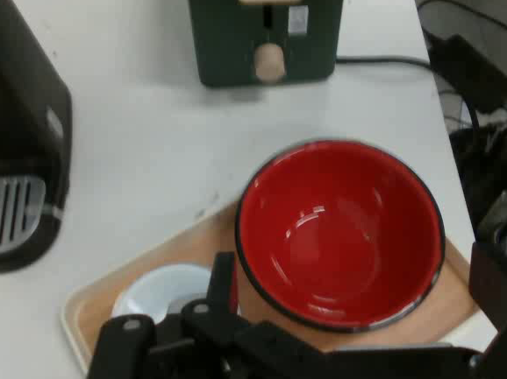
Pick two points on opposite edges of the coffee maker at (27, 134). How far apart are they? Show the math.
Real size ≈ 19.8 cm
Edge pixels: (27, 24), (27, 266)
Size in pixels = 266 - 24 = 242 px
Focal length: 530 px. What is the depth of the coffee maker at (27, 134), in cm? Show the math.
Distance from the camera = focal length * real size / size in pixels = 530 * 19.8 / 242 = 43.4 cm
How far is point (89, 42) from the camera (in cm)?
55.8
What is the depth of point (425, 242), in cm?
40.3
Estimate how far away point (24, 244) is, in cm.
43.6
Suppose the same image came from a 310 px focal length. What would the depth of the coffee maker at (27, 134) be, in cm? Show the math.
Distance from the camera = focal length * real size / size in pixels = 310 * 19.8 / 242 = 25.4 cm
